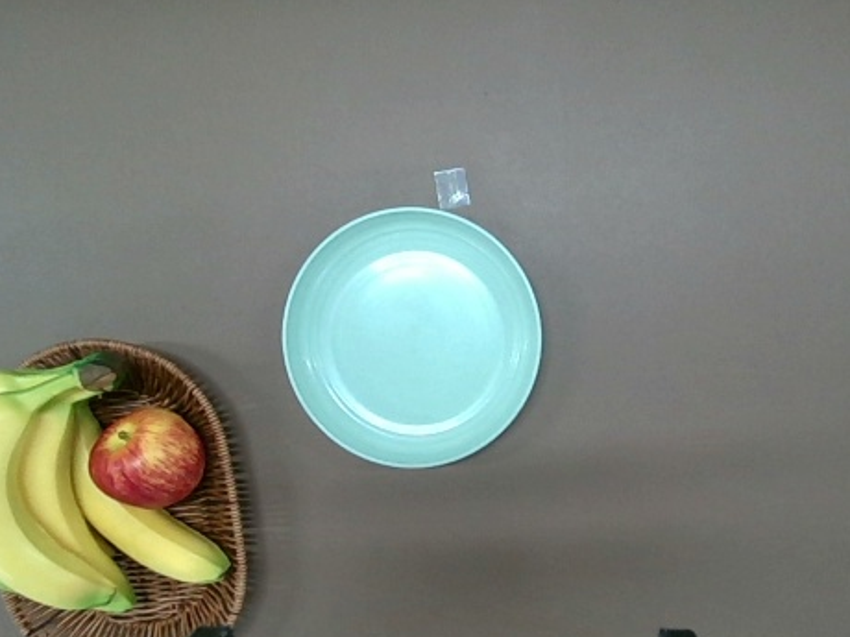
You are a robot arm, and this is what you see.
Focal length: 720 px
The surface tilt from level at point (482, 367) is 3 degrees.
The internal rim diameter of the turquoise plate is 185 mm.
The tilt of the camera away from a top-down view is 9 degrees.
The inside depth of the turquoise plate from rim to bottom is 15 mm.
